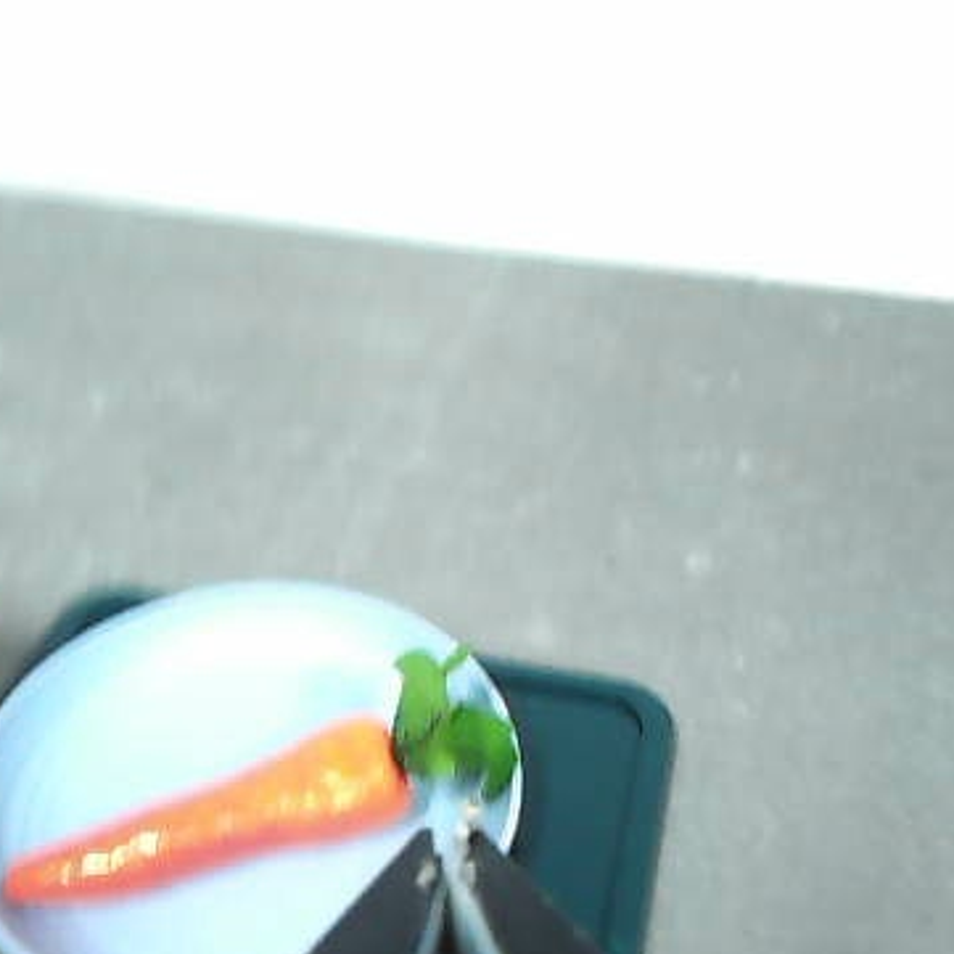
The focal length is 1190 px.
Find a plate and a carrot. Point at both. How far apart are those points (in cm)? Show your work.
Plate: at (194, 685), depth: about 48.1 cm
Carrot: at (334, 786), depth: about 41.4 cm
Difference in the image plane: about 7.1 cm
Depth difference = 48.1 - 41.4 = 6.7 cm
Distance = sqrt(difference in the image plane^2 + depth difference^2) = sqrt(7.1^2 + 6.7^2) = 9.8 cm
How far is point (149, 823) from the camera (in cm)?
40.6
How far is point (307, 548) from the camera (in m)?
0.56
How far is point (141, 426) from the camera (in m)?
0.63
